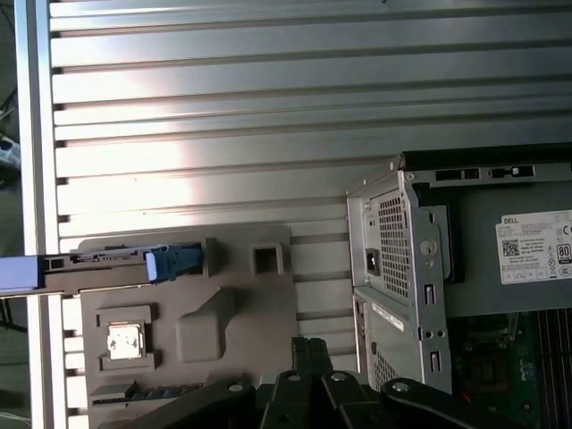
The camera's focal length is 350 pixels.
The real-world distance between pixel [20, 105] and pixel [181, 290] is approximately 26.1cm.
A string stretched from pixel [257, 233] to pixel [105, 235] would measure 16.0cm.
The camera sees pixel [20, 105] at a depth of 37.0cm.
Pixel [257, 233] appears at a camera distance of 36.9cm.
The range from the camera to pixel [105, 235] is 37.0cm.
The real-world distance between pixel [77, 377] and pixel [88, 173] is approximately 21.2cm.
The z-distance from the camera to pixel [88, 173] is 37.1cm.
